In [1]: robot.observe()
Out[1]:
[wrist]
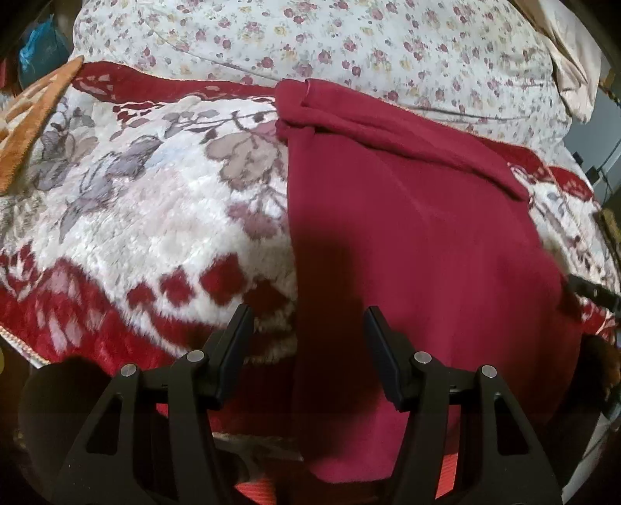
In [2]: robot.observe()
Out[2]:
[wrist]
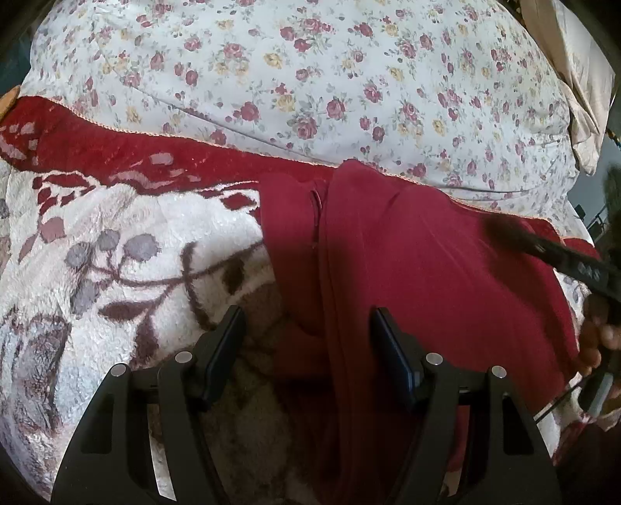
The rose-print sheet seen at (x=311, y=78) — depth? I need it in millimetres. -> The depth is 246 mm.
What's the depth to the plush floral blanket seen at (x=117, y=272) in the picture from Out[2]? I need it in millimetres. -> It's about 115 mm away.
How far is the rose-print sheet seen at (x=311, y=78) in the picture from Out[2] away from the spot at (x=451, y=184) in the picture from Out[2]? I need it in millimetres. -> Close to 279 mm.
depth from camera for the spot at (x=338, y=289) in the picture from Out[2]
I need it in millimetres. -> Close to 122 mm.
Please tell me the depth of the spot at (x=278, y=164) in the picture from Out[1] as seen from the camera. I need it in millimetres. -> About 196 mm.
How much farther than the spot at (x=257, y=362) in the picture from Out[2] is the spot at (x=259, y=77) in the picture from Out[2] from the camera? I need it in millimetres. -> Estimated 129 mm.
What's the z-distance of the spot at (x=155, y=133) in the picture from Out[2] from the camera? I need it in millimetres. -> I'd estimate 249 mm.
